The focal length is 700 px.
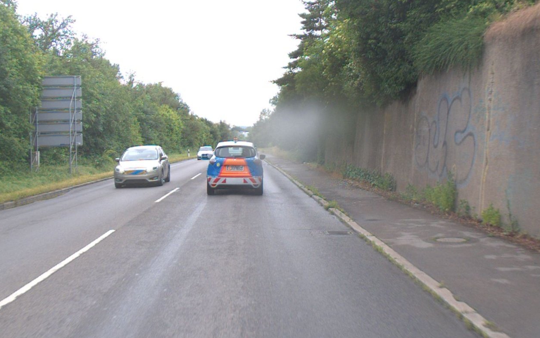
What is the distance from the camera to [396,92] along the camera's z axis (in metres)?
18.6

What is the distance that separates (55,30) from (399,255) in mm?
46218

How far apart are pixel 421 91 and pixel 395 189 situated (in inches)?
133

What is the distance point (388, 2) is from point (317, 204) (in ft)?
17.0

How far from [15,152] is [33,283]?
26.3m

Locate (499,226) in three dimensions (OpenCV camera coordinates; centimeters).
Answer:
(373, 89, 1141)

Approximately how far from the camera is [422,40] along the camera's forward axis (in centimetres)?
1606

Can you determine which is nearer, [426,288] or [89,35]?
[426,288]

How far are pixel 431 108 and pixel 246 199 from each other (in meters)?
5.67

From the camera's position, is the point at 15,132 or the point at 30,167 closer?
the point at 15,132

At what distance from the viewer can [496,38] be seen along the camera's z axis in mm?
12066

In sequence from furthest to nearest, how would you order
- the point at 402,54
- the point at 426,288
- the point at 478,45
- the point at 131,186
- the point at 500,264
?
the point at 131,186, the point at 402,54, the point at 478,45, the point at 500,264, the point at 426,288

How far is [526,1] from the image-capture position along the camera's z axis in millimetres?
13566

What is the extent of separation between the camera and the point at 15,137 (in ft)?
97.8

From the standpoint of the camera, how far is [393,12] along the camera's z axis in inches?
696

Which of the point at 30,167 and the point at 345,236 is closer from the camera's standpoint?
the point at 345,236

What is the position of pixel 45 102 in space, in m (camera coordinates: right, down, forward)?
(-11.24, -3.16, 34.75)

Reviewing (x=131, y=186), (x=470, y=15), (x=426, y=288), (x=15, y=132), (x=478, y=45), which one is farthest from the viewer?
(x=15, y=132)

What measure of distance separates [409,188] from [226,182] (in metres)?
5.42

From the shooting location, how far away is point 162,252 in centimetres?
974

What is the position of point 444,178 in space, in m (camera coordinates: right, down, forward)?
(3.73, 0.18, 15.00)

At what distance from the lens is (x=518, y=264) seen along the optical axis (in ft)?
27.6

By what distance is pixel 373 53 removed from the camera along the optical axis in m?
19.4
